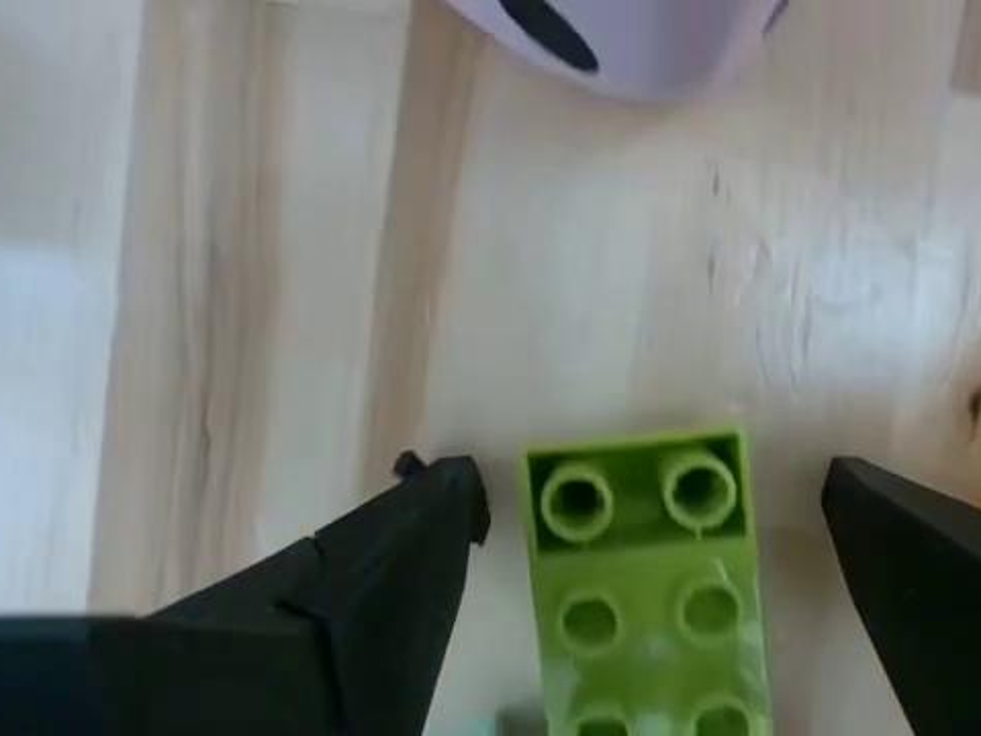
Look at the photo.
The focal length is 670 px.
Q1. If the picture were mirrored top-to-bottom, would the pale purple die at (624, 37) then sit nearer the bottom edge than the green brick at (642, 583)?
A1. yes

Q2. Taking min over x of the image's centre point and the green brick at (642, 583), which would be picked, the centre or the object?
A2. the centre

